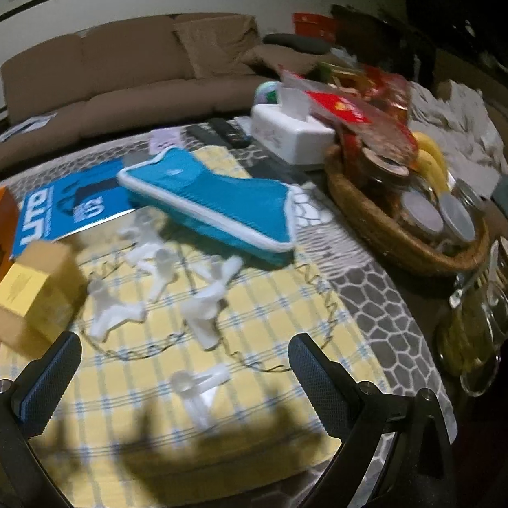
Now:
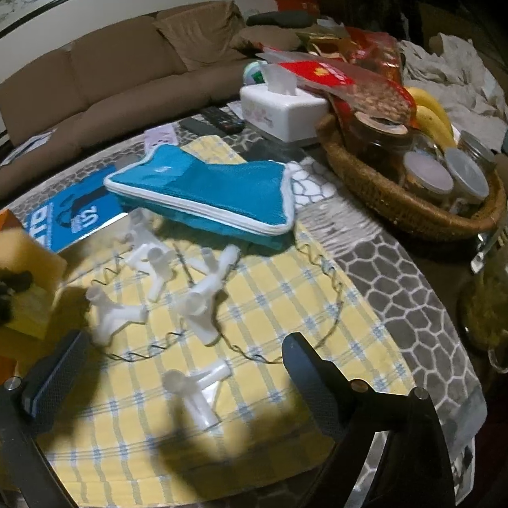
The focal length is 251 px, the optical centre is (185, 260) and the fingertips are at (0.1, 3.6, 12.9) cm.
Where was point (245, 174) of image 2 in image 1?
[252, 190]
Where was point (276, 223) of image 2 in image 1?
[281, 240]
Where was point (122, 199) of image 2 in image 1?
[132, 195]
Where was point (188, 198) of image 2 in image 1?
[202, 204]
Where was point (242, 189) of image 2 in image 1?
[251, 204]
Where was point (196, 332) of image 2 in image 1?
[197, 336]
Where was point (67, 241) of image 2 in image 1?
[67, 229]
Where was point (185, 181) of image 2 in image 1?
[199, 187]
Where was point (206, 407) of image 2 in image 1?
[204, 410]
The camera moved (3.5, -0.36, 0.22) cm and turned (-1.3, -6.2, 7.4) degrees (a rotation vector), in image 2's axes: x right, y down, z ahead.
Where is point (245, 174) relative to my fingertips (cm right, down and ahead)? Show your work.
Match in image 1: (252, 190)
Lens distortion: small
Corrected for the turn = (252, 190) rotated by (1.3, 6.2, -7.4) degrees = (272, 171)
Disparity in x = 272 − 245 = 27 px
Pixels from centre = 272 − 185 = 87 px
Depth = (focal length × move right − pixels from centre × move ahead) ÷ disparity = (251 × 3.5 − 87 × 0.22) ÷ 27 = (878.5 − 19.14) ÷ 27 = 859.36 ÷ 27 = 31.8 cm
Right of the camera ≈ 8.1 cm
Down from the camera ≈ -11.5 cm
From the fingertips = (right, down, depth) − fingertips = (8.1, -11.5, 31.8) − (0.1, 3.6, 12.9) = (8.0, -15.1, 18.9) cm
Between the fingers? no
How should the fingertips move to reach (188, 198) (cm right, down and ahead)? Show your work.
Match in image 1: (202, 204)
Lens distortion: small
Corrected for the turn = (202, 204) rotated by (1.3, 6.2, -7.4) degrees = (222, 194)
Disparity in x = 222 − 188 = 34 px
Pixels from centre = 222 − 185 = 37 px
Depth = (focal length × move right − pixels from centre × move ahead) ÷ disparity = (251 × 3.5 − 37 × 0.22) ÷ 34 = (878.5 − 8.14) ÷ 34 = 870.36 ÷ 34 = 25.6 cm
Right of the camera ≈ 0.3 cm
Down from the camera ≈ -6.5 cm
From the fingertips = (right, down, depth) − fingertips = (0.3, -6.5, 25.6) − (0.1, 3.6, 12.9) = (0.2, -10.1, 12.7) cm
Between the fingers? no
